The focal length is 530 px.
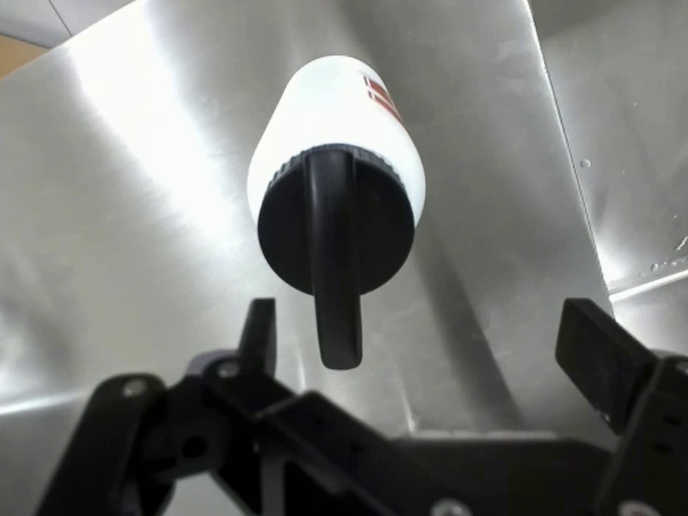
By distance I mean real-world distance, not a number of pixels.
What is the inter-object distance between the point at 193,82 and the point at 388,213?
29.7 centimetres

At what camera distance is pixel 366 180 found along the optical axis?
210mm

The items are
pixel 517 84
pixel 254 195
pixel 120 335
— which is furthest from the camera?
pixel 120 335

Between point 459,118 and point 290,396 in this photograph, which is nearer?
point 290,396

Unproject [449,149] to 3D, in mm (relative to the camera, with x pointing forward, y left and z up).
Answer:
(466, -92, 95)

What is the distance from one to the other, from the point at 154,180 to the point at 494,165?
309mm

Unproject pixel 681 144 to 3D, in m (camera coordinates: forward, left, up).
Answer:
(0.728, -0.448, 0.152)

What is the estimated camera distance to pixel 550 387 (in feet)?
1.944

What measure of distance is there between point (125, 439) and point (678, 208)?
2.802 feet

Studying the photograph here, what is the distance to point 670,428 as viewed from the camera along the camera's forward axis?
92 mm

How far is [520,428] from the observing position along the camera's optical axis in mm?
621

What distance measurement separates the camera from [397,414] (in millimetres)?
610

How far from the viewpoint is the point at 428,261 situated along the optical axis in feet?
1.695

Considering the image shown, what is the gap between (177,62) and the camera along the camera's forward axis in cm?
43.3

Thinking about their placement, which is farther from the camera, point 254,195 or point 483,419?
point 483,419

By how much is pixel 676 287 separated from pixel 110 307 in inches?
31.15

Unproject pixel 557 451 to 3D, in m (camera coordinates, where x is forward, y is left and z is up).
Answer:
(0.095, -0.037, -0.034)

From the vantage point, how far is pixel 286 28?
0.421 m

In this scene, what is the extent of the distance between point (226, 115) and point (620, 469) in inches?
16.86

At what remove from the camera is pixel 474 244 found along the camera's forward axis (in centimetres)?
50.9

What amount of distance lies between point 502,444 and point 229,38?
0.409 meters

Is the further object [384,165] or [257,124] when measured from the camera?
[257,124]

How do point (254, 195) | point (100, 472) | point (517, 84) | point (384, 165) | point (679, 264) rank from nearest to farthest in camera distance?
point (100, 472)
point (384, 165)
point (254, 195)
point (517, 84)
point (679, 264)
